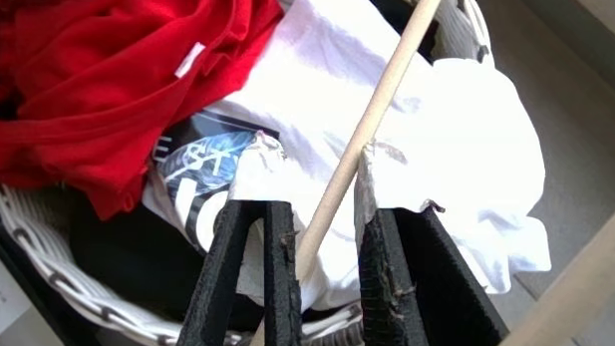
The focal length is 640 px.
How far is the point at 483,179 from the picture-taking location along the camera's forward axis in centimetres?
36.5

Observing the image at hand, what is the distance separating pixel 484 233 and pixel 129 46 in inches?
8.72

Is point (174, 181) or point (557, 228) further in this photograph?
point (557, 228)

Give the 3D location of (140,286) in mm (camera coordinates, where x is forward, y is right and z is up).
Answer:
(441, -115, -78)

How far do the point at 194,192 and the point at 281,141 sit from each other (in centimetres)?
6.2

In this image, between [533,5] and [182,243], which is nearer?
[182,243]

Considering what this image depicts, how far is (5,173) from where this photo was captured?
39.8 cm

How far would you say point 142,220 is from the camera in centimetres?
44.5

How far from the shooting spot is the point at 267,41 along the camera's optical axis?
437 millimetres

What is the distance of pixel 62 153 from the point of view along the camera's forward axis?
36.1 centimetres

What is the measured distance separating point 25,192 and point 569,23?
0.614 m

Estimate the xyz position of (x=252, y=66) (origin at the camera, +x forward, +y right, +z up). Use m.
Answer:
(0.423, -0.036, 0.069)

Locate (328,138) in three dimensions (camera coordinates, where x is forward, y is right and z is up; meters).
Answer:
(0.398, 0.012, 0.021)

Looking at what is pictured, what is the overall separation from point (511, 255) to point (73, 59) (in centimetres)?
27.1

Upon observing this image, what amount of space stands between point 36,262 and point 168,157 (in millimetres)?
114

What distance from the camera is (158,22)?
0.367m

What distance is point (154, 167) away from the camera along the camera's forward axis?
0.412m

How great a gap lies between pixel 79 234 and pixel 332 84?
8.09 inches

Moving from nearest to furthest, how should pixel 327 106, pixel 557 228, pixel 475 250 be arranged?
pixel 475 250
pixel 327 106
pixel 557 228

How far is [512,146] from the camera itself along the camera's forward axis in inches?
14.94

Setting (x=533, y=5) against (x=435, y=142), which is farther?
(x=533, y=5)

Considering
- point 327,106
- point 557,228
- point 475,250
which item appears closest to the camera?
point 475,250

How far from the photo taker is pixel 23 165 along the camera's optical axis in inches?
15.35
